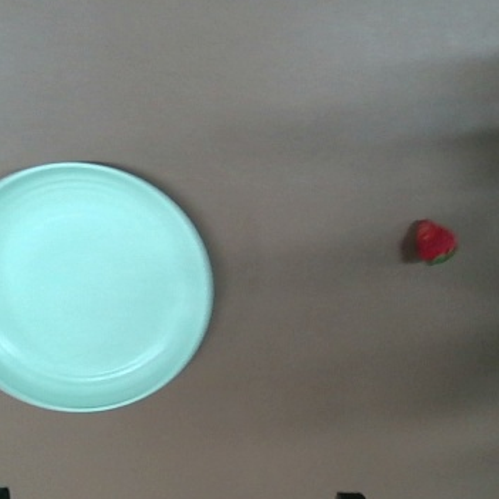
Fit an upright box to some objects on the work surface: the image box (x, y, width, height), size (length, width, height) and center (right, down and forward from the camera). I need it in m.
red strawberry: [415, 219, 43, 45], [0.033, 0.027, 0.022], [0.152, -0.006, 0.471] m

